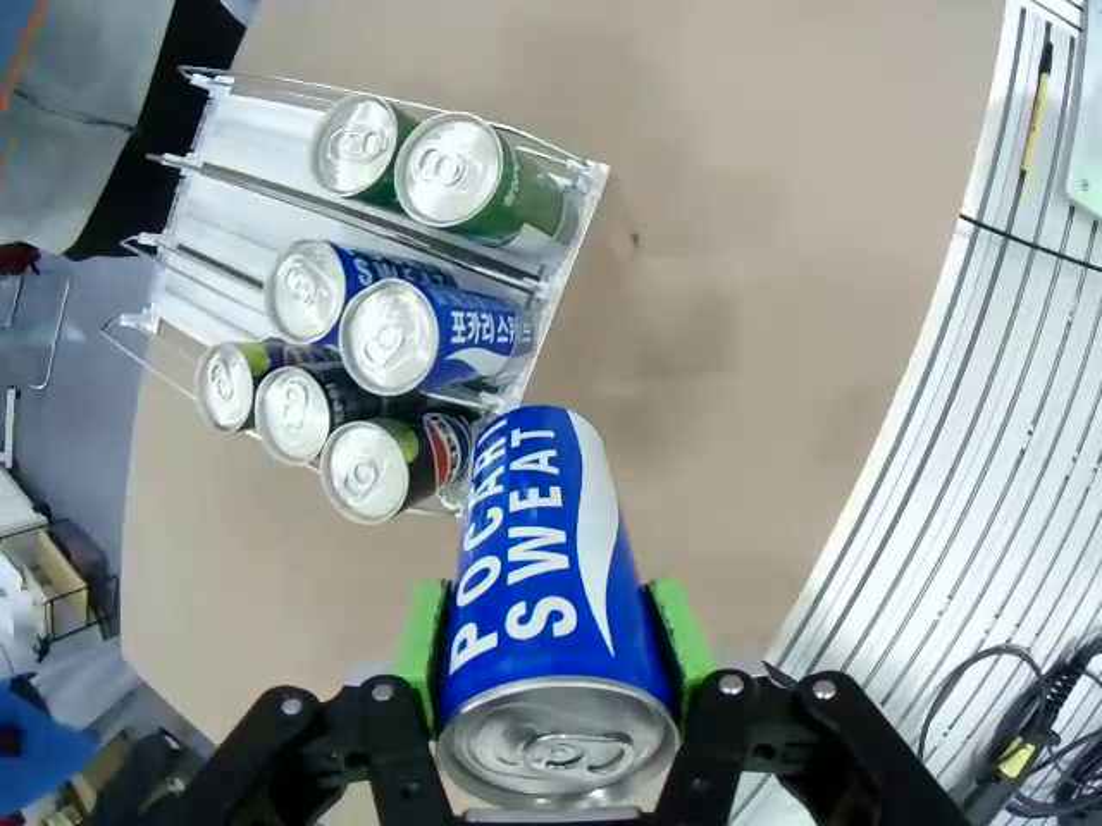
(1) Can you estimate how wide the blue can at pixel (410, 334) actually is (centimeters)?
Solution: 4.7
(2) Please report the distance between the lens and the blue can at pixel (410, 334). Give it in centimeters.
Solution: 26.7
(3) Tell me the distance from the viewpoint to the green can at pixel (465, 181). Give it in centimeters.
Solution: 25.2
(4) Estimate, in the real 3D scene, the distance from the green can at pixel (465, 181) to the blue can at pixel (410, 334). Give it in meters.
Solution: 0.071
